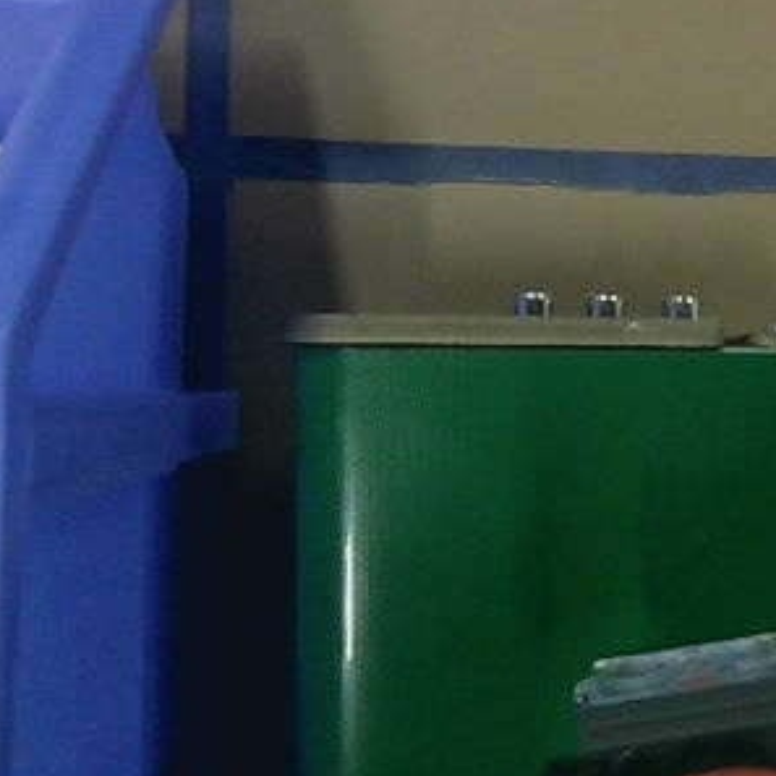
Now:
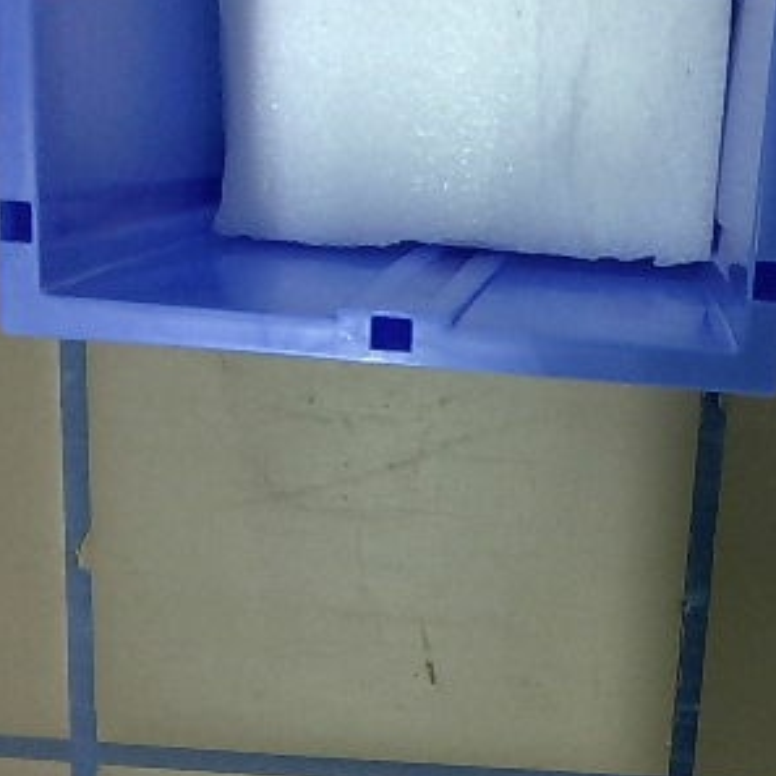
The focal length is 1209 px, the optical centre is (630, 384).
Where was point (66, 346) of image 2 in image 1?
out of view
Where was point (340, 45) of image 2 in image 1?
out of view
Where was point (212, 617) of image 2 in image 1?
out of view
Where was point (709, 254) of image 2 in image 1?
out of view
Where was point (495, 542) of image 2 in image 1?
out of view
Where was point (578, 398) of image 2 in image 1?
out of view
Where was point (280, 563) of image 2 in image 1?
out of view
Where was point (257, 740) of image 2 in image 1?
out of view
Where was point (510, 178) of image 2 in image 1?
out of view
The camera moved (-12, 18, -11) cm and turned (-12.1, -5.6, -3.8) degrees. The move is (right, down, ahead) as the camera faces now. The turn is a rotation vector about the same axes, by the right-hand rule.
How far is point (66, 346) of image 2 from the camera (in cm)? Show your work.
Same point in image 1: out of view, so can't triangulate
Estimated depth ~ 44.5 cm
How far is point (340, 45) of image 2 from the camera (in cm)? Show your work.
Same point in image 1: out of view, so can't triangulate
Estimated depth ~ 39.5 cm
